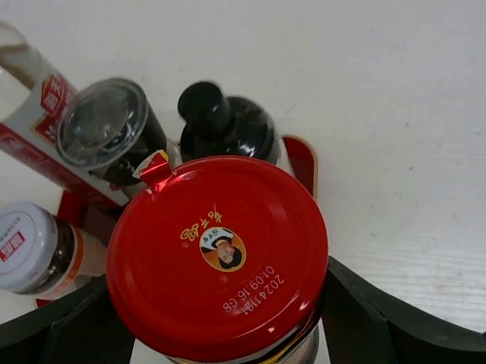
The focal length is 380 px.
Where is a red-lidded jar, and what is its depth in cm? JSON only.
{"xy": [218, 256], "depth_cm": 10.6}
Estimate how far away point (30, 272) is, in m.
0.245
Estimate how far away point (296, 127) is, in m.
0.342
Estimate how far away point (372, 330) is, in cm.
8.7
